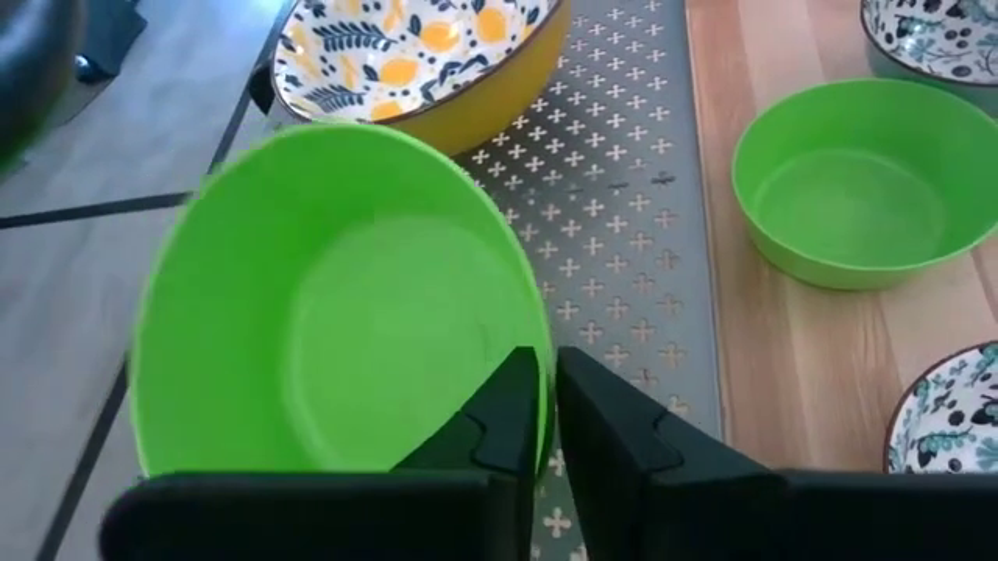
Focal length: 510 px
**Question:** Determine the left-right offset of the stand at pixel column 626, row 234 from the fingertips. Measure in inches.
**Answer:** 1.3 in right

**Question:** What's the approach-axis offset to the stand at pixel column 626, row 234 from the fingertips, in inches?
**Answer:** 2.8 in

